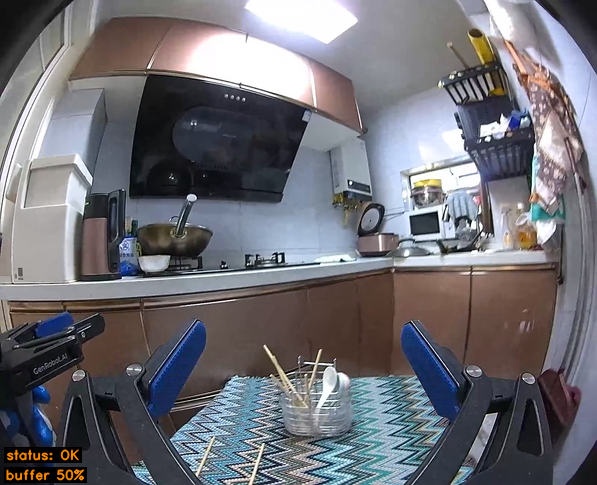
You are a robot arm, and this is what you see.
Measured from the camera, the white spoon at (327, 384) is 41.3cm away.
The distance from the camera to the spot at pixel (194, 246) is 79.8cm.
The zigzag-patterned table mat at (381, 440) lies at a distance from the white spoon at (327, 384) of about 17.4cm.
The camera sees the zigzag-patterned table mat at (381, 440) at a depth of 33.0cm.
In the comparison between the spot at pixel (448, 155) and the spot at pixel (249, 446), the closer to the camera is the spot at pixel (249, 446).
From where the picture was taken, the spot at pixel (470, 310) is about 84.7cm away.
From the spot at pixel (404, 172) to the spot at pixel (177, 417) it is 208.1cm.
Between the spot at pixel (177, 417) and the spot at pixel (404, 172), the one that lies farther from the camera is the spot at pixel (404, 172).
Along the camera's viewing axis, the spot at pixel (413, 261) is 109.9cm out.
